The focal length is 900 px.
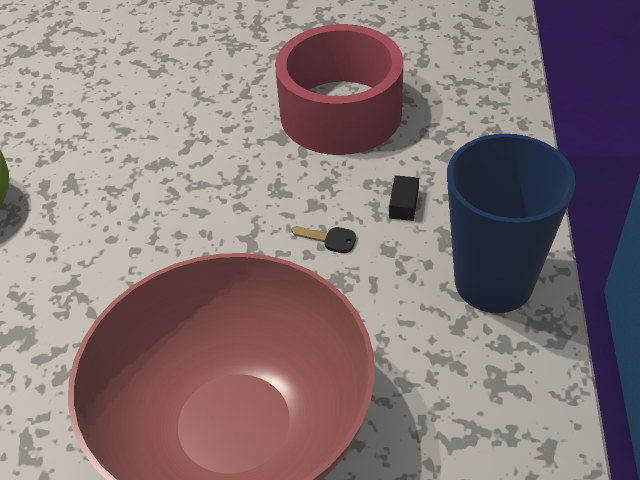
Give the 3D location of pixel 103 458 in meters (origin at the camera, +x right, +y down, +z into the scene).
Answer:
(-0.109, 0.110, 0.452)

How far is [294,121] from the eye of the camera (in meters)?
0.645

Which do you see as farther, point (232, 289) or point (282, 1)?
point (282, 1)

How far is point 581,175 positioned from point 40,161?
53.50 inches

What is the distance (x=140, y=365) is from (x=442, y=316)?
0.183m

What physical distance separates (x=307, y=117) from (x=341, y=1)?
19.2 cm

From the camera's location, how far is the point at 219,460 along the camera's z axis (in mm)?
488

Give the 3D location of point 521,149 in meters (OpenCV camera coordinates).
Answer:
(0.117, -0.052, 0.521)

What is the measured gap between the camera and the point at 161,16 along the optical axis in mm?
776

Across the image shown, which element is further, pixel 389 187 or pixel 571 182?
pixel 389 187

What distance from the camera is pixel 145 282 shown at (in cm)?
50.5

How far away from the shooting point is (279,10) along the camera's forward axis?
2.539ft

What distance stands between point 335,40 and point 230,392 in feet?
0.962

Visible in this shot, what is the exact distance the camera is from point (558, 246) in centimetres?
58.3

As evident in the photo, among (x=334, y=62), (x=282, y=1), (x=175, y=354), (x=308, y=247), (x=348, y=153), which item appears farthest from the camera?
(x=282, y=1)

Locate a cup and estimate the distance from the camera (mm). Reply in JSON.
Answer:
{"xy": [506, 189], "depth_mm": 542}

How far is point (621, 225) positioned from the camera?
171.1 cm

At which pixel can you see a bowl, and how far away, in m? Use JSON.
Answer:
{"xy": [222, 374], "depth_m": 0.525}

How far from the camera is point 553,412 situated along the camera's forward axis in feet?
1.650
